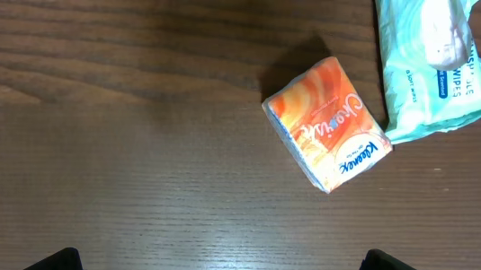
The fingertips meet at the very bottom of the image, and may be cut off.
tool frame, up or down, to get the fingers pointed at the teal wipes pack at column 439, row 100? up
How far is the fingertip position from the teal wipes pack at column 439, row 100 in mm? about 176 millimeters
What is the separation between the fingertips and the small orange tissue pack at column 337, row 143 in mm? about 122 millimeters
